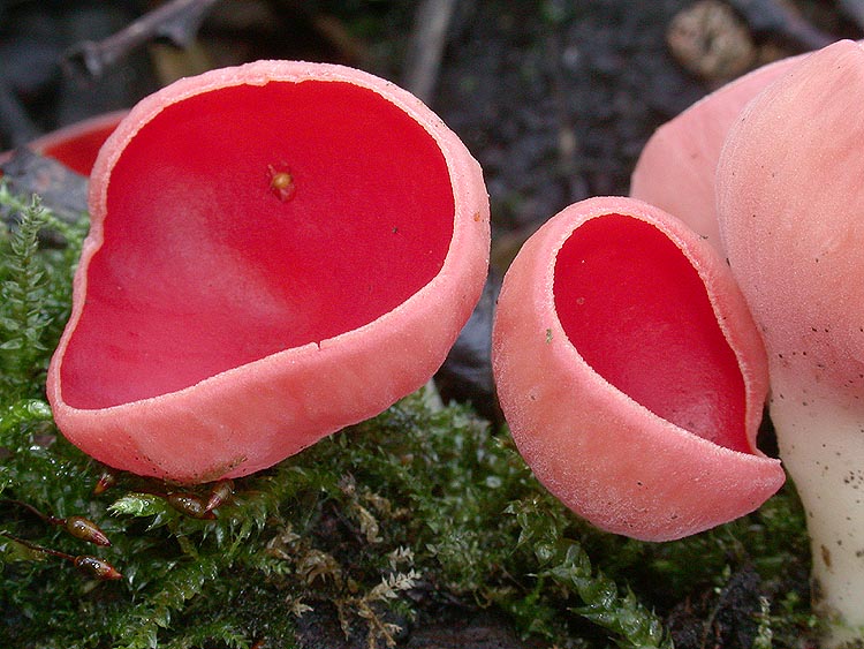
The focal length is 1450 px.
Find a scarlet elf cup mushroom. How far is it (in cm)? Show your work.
Pixel: (265, 269)
Edge pixels: (72, 438), (434, 117)
Apparent span = sqrt((434 - 72)**2 + (438 - 117)**2) = 484 px
Physical span ~ 3.5 cm
Distance from the camera = focal length * physical span / apparent span = 1450 * 3.5 / 484 = 10.5 cm
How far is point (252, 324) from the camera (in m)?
0.109
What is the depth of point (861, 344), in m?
0.087
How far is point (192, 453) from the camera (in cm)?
9.0
